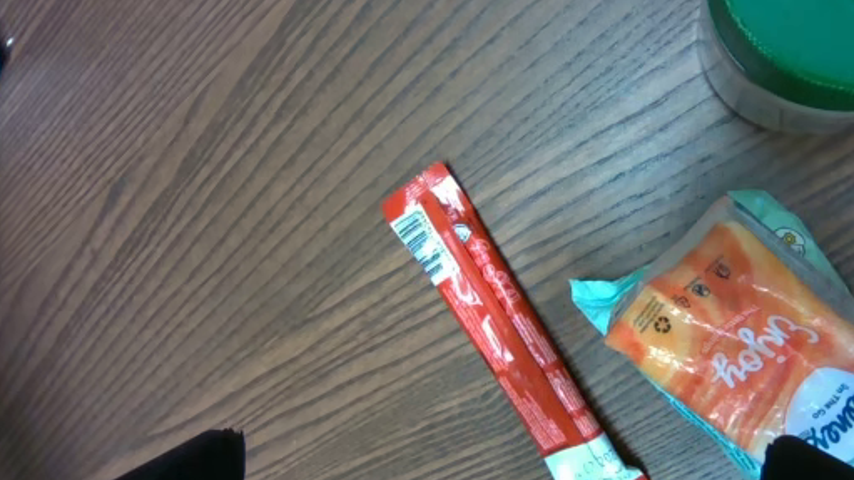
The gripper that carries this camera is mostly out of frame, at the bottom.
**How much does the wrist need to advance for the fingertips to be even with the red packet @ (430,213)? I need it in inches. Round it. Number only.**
5

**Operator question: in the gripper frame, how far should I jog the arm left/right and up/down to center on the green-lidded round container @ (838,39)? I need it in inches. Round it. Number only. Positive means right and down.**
(3, -3)

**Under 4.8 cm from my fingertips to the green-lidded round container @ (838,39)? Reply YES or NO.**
NO

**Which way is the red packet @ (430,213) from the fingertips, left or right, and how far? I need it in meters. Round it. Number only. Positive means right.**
-0.03

